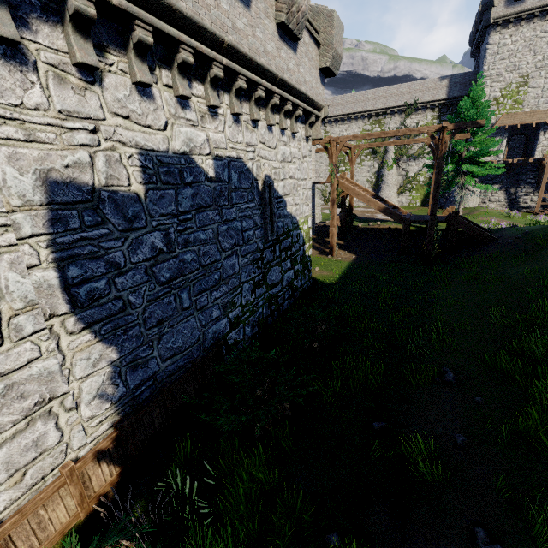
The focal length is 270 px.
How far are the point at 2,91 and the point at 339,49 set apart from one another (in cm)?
1230

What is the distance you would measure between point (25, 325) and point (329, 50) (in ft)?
43.8

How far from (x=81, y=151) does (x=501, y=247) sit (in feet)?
62.1

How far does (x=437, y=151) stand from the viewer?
15328 mm

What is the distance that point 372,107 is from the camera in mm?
39375

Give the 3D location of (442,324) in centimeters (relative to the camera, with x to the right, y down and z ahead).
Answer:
(596, 181, 971)

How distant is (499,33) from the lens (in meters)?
29.8

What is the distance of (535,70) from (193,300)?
43.9 meters

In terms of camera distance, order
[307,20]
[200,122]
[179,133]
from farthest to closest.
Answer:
1. [307,20]
2. [200,122]
3. [179,133]

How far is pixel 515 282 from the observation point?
10.8 meters

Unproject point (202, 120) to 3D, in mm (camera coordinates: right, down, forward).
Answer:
(-1706, -3668, 6539)

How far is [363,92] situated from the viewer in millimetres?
39312

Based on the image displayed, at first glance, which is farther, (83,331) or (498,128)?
(498,128)

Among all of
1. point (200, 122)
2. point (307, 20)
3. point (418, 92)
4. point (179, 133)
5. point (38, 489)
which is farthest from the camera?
point (418, 92)

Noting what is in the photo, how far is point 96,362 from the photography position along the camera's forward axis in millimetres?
4895

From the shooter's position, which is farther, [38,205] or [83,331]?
[83,331]

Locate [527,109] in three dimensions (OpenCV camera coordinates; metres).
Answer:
(28.28, -18.42, 30.62)

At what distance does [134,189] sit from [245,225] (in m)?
3.85

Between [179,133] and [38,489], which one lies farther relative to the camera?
[179,133]

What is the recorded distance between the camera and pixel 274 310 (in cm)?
1118

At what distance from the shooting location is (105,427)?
204 inches

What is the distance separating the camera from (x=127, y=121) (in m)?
4.92

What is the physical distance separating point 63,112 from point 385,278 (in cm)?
1437
